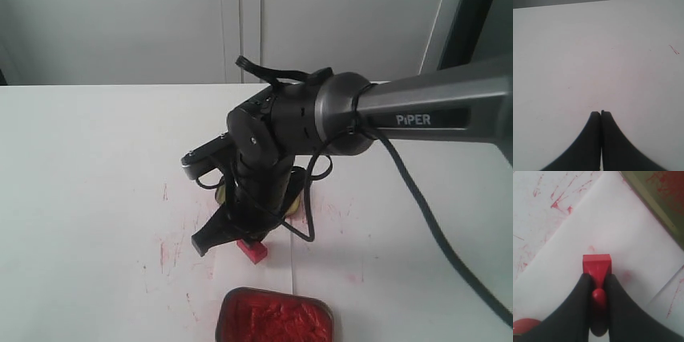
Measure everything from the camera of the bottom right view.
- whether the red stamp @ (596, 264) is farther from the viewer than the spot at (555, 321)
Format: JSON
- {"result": true}
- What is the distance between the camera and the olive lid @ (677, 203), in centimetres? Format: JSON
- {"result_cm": 14.8}
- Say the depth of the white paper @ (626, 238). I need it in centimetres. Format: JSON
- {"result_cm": 15.3}
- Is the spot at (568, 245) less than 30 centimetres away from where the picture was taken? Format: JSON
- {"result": true}
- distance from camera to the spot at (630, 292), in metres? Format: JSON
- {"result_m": 0.164}
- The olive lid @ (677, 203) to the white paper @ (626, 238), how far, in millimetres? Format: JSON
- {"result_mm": 51}
